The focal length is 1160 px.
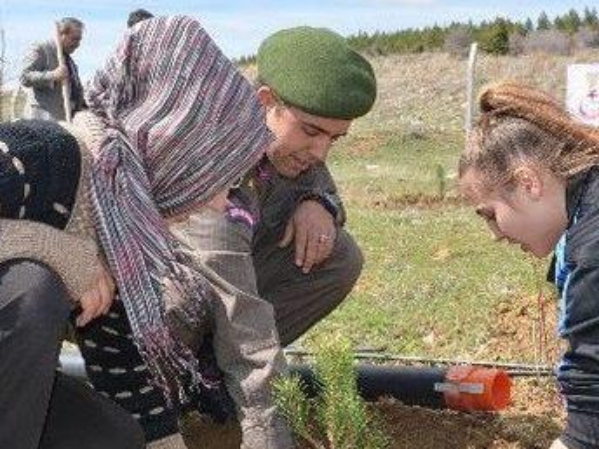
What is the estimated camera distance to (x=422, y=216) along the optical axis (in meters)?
11.3

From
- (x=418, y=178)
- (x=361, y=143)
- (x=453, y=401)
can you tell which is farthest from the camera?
(x=361, y=143)

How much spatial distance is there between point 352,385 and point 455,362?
1.88 m

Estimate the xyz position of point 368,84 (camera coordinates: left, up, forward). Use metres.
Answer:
(-0.21, 0.42, 3.49)

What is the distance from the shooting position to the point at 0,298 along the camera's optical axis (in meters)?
2.40

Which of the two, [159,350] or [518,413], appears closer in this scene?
[159,350]

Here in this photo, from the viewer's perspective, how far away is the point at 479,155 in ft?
8.65

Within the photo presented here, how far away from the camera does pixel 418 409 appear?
12.7ft

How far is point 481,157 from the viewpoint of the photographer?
263 centimetres

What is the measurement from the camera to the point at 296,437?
377 cm

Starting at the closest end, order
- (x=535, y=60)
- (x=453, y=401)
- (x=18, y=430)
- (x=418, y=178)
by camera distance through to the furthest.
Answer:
(x=18, y=430) → (x=453, y=401) → (x=418, y=178) → (x=535, y=60)

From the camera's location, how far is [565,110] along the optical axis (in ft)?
8.69

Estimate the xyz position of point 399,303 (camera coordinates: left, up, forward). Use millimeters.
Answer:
(-573, -453, 6598)

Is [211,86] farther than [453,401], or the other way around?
[453,401]

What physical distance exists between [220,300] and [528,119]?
111 cm

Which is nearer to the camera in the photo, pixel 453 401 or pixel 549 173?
pixel 549 173

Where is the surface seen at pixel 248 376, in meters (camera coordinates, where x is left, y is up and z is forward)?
(0.14, -0.43, 3.23)

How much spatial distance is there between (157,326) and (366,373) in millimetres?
1470

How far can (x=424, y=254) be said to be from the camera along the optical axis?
8467 millimetres

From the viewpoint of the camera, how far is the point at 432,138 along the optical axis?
2352 cm

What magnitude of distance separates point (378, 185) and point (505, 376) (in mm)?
11766

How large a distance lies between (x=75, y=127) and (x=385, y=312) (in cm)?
404

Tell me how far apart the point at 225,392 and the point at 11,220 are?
1.38m
